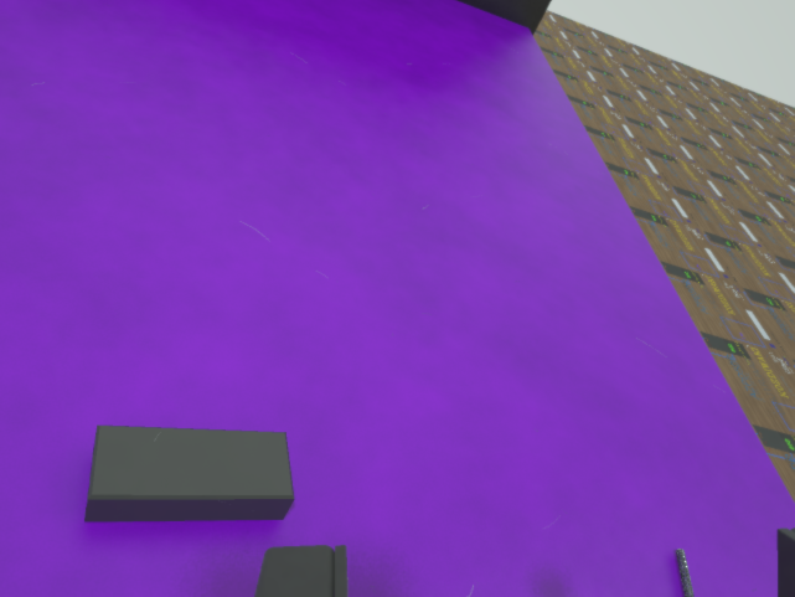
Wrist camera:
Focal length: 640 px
Prompt: Relative to the gripper, how far over to the left or right is the bolt?
Response: Right: 0.119 m.

Prompt: Measured only along the gripper's pointing direction, how far away from the fingertips is the bolt?
Response: Approx. 0.172 m.

Prompt: Verify: TCP axis passes within 0.05 m of point column 259, row 559.
Response: Nope.

Prompt: I'd like the distance from the camera to the block.
Response: Approx. 0.233 m.

